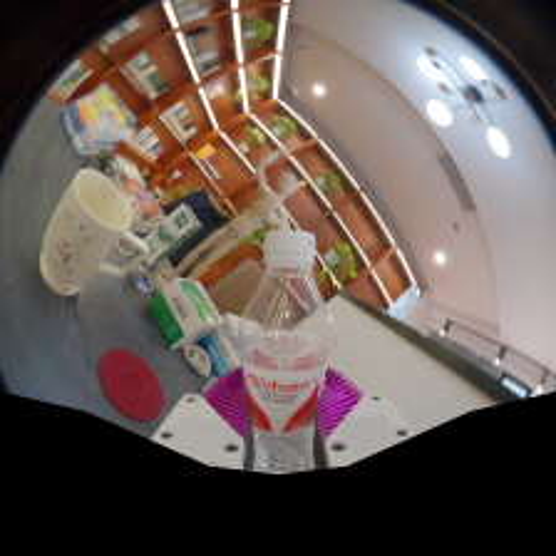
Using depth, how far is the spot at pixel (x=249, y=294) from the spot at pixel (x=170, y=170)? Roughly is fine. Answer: About 7 feet.
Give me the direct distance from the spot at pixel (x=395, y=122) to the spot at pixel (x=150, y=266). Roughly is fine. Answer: My estimate is 6 feet.
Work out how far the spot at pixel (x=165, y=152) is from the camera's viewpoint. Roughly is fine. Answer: The spot at pixel (x=165, y=152) sits about 7 feet away.
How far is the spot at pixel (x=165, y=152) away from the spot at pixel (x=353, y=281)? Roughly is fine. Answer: About 9 feet, straight-line.
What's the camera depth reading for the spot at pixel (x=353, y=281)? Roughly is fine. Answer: Its depth is about 8 feet.
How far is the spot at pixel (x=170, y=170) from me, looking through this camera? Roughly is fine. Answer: Roughly 7 feet.
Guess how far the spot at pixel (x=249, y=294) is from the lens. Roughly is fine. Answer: The camera is 3 feet from the spot at pixel (x=249, y=294).
